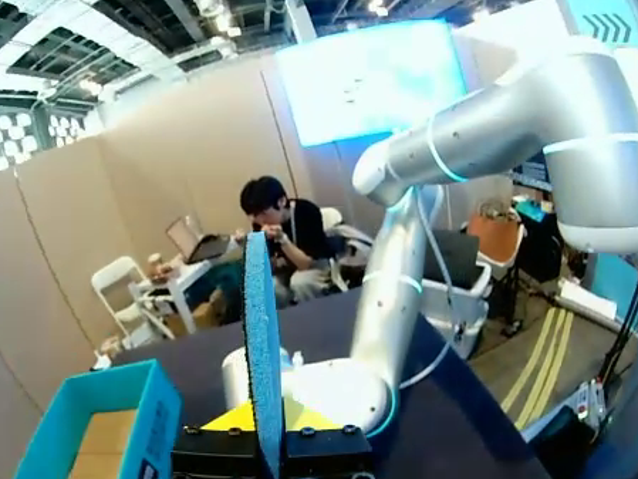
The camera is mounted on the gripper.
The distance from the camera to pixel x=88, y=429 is 0.48 metres.
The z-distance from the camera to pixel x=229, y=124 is 1.95 metres.
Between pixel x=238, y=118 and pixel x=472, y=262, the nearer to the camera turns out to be pixel x=472, y=262.
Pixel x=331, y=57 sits 1.44 metres from the camera.
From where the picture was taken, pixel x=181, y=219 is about 1.86 metres away.
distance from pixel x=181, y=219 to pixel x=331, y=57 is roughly 1.39 metres
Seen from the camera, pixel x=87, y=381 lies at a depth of 0.51 metres.
